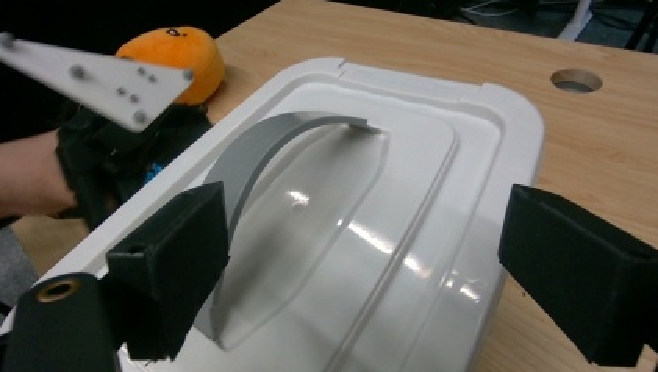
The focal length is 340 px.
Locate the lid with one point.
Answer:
(436, 193)

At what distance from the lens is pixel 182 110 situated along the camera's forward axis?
0.266 metres

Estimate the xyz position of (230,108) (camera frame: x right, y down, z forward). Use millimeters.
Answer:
(-132, -104, 456)

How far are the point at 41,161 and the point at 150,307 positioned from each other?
0.751ft

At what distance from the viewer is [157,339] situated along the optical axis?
0.213ft

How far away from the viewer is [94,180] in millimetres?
208

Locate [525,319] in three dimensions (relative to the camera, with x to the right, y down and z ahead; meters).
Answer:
(0.133, 0.090, 0.228)

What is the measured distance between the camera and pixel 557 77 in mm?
401

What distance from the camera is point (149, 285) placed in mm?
61

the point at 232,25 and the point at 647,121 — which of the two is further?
the point at 232,25

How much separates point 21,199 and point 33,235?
164mm

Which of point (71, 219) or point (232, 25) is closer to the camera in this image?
point (71, 219)

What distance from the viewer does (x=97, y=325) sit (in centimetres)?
5.0

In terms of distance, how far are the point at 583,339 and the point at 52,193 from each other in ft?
0.944

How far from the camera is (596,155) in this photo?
308 millimetres

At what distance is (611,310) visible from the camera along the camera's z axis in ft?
0.209

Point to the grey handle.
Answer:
[257, 163]

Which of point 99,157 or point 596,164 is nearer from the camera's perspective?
point 99,157

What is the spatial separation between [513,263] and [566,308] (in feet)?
0.059
